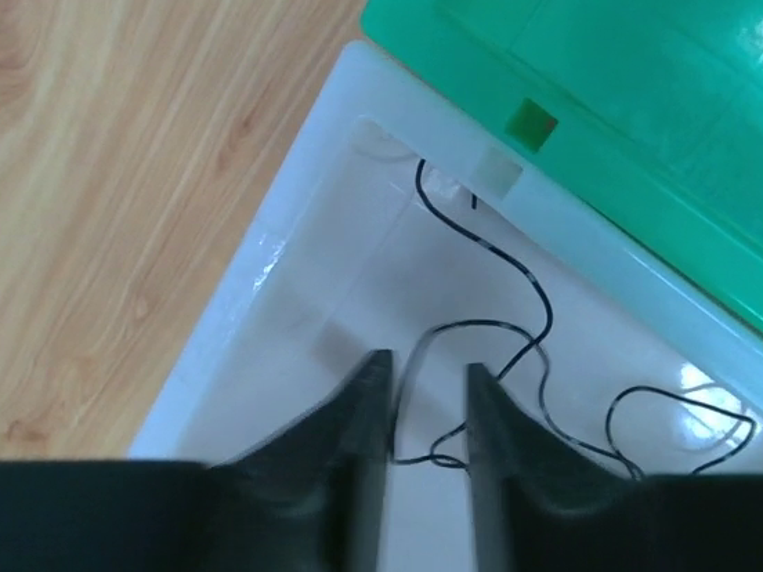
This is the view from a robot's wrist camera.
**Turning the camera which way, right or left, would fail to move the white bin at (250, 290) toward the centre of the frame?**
Right.

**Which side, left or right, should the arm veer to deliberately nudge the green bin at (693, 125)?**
Right.

